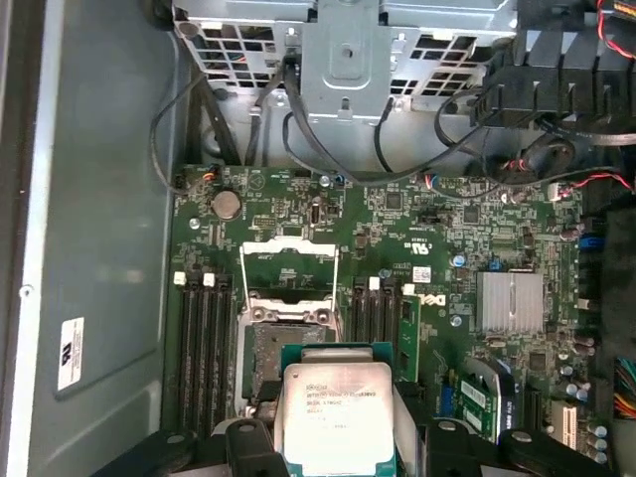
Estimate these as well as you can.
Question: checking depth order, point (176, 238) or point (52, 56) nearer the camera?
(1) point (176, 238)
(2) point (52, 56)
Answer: (2)

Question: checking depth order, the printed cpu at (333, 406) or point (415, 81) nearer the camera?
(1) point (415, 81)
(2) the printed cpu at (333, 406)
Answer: (2)

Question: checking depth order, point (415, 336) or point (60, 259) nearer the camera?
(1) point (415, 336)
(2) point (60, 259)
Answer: (2)

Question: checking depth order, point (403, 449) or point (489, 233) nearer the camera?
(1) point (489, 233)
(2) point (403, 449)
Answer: (2)

